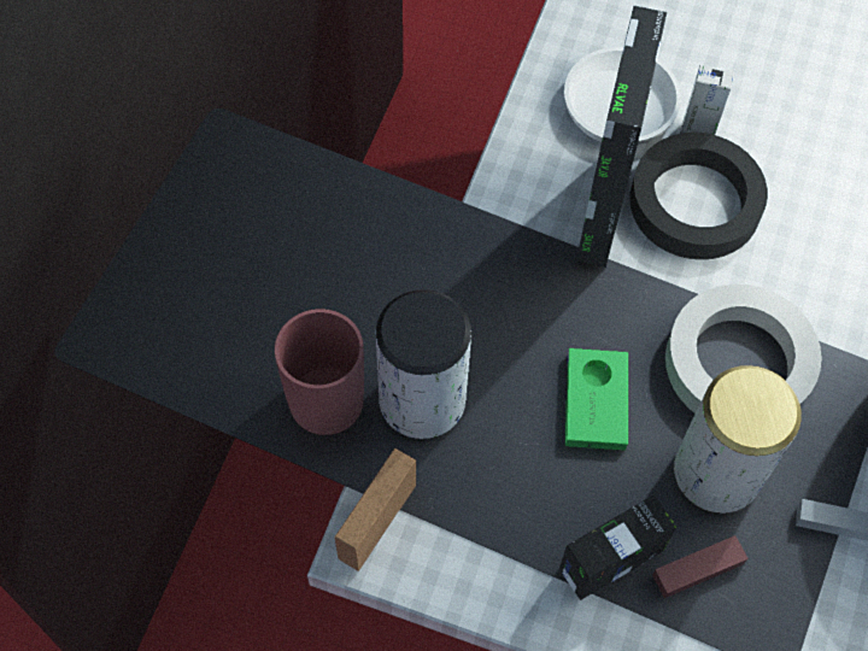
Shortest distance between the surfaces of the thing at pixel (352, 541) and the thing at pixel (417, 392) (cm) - 3.0 cm
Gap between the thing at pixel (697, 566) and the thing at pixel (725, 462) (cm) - 2.0 cm
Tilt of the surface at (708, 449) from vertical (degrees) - 0 degrees
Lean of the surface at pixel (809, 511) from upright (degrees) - 90 degrees
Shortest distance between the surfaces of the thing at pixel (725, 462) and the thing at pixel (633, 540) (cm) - 3.7 cm
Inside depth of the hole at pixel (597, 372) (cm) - 1.0 cm
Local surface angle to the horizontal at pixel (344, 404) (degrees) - 88 degrees
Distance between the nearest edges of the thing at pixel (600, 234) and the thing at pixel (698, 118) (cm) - 5.1 cm
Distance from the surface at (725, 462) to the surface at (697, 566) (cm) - 9.4 cm
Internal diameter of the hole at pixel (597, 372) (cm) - 2.3 cm
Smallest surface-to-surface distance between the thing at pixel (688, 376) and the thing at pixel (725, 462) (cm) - 0.5 cm
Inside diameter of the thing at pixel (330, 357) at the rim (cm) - 5.8 cm
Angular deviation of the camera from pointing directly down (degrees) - 27 degrees
